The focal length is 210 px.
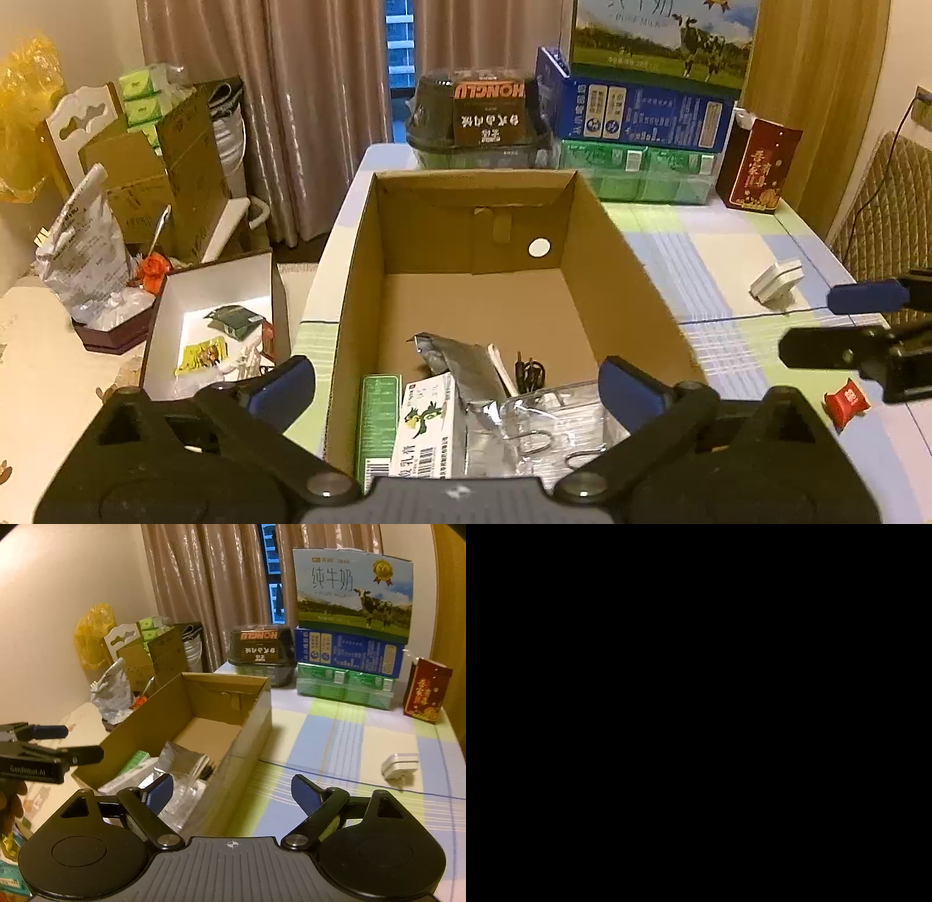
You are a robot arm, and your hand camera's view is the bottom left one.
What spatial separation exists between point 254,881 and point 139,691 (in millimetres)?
1356

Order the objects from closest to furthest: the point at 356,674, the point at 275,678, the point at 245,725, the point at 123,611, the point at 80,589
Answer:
the point at 245,725 → the point at 356,674 → the point at 275,678 → the point at 80,589 → the point at 123,611

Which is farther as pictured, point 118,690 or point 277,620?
point 277,620

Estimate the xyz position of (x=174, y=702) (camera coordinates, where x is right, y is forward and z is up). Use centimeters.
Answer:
(-12.9, 48.5, 5.6)

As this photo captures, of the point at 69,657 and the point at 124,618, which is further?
the point at 124,618

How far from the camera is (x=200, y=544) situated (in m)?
1.210

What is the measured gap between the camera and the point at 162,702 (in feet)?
1.468

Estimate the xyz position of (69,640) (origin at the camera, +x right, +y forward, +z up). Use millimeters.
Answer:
(-1178, 1168, 625)

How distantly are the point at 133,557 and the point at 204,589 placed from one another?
822mm

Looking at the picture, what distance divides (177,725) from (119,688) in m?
0.808

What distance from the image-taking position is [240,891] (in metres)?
0.041

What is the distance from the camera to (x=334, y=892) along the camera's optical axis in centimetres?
3.7

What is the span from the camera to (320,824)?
0.211 ft

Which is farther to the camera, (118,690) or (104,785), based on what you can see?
(118,690)

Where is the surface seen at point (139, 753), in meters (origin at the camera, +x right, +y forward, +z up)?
(-0.177, 0.391, -0.050)

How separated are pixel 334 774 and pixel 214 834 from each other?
243 millimetres

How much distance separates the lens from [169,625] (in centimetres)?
137.4

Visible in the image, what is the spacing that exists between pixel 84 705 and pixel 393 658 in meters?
1.808

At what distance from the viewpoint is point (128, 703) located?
1131 mm

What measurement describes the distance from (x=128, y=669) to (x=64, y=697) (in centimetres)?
64.1

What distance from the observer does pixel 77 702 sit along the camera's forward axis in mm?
1380

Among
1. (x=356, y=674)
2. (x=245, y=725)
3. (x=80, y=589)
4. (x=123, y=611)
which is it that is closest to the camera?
(x=245, y=725)

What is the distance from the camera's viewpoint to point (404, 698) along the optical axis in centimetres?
45.8
